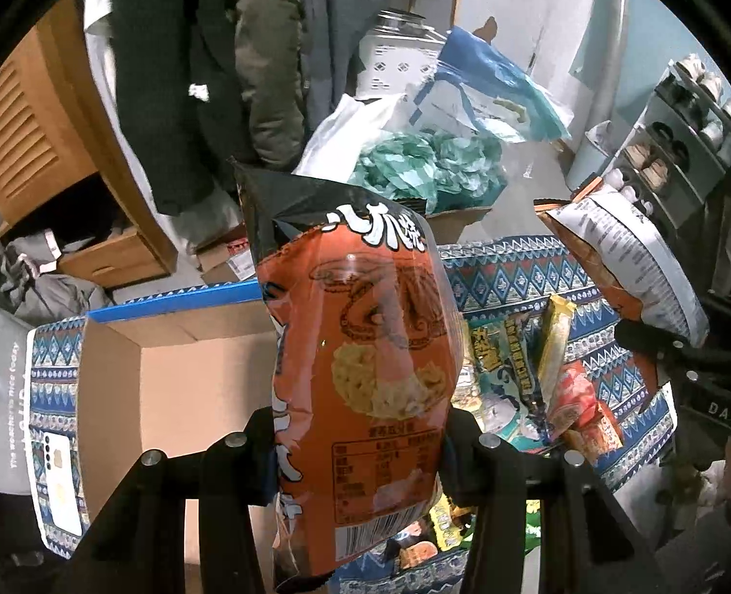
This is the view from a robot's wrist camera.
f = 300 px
the spot at (194, 173) rearward offset from the spot at (413, 401) ... 32.4 centimeters
estimated depth of the spot at (575, 281) ... 40.1 centimeters
farther target (the spot at (134, 290), the spot at (254, 449)) ... The spot at (134, 290)
